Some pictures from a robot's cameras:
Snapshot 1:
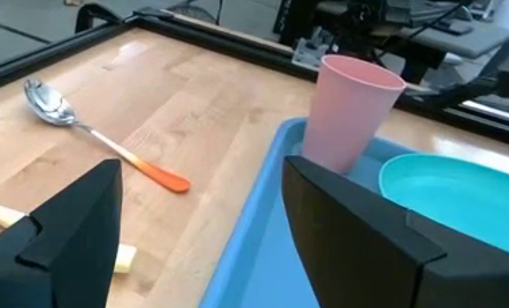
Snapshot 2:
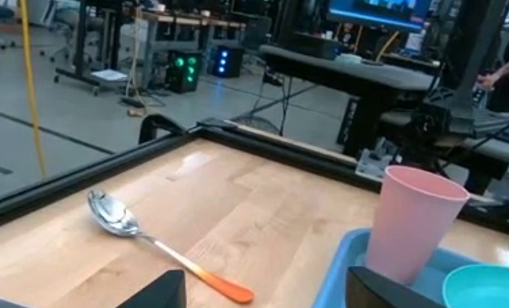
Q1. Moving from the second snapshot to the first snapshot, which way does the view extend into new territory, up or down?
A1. down

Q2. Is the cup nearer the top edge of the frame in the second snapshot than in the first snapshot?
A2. no

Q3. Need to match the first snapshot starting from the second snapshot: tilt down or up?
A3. down

